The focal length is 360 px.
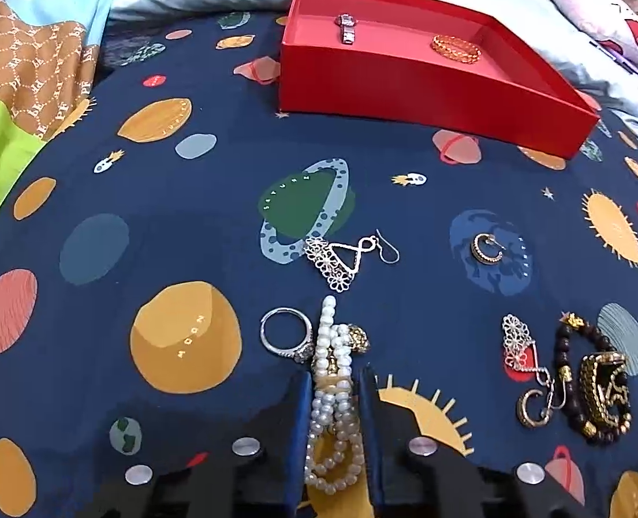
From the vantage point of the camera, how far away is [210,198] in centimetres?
17.1

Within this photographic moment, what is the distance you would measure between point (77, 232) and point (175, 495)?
14.8 centimetres

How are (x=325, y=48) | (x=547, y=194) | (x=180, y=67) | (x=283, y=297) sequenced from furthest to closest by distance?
(x=180, y=67) → (x=547, y=194) → (x=325, y=48) → (x=283, y=297)

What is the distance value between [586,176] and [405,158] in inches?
6.83

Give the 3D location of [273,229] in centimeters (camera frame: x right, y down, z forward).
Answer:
(-2.1, -1.4, 16.3)

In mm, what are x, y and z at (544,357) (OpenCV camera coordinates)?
(107, 45, 139)

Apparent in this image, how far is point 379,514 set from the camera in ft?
0.196

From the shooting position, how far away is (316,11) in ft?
1.118

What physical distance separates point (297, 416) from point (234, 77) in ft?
0.819

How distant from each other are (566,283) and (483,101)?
0.128 meters

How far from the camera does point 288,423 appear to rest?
3.40 inches

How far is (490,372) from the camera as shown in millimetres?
133

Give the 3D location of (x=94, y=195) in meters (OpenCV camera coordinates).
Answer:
(-0.126, -0.038, 0.168)

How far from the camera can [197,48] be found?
28.5 cm

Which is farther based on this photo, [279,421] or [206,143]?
[206,143]

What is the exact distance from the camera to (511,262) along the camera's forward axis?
0.168 metres

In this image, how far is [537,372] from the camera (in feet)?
0.439

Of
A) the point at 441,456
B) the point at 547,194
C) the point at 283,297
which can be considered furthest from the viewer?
the point at 547,194

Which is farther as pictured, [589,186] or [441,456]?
[589,186]

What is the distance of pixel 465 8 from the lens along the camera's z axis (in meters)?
0.326

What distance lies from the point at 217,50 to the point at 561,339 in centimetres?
34.4

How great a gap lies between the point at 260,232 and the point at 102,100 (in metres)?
0.204

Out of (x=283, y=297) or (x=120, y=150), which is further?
(x=120, y=150)
